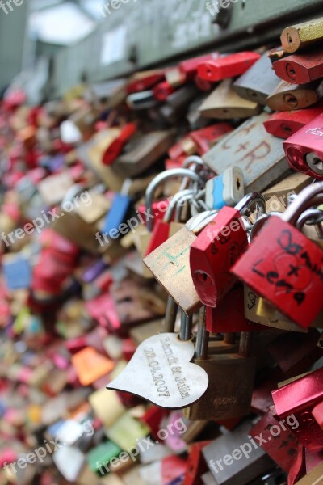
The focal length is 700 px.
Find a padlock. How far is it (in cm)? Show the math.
Location: (220, 250)
Opposite edges: (200, 300), (253, 192)
Size in pixels = sqrt((253 - 200)^2 + (300 - 192)^2) = 120 px
True size ≈ 6.1 cm
Depth = focal length * true size / size in pixels = 700 * 6.1 / 120 = 35.6 cm
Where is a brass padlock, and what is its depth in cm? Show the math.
Location: (224, 379)
Opposite edges: (203, 309), (222, 419)
Size in pixels = sqrt((222 - 203)^2 + (419 - 309)^2) = 112 px
True size ≈ 6.7 cm
Depth = focal length * true size / size in pixels = 700 * 6.7 / 112 = 41.9 cm
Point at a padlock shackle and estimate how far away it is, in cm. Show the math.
Location: (164, 179)
Opposite edges: (145, 204), (186, 168)
Size in pixels = sqrt((186 - 145)^2 + (204 - 168)^2) = 55 px
True size ≈ 3.8 cm
Depth = focal length * true size / size in pixels = 700 * 3.8 / 55 = 48.4 cm
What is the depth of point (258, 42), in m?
0.561
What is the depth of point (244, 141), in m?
0.498
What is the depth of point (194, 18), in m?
0.662
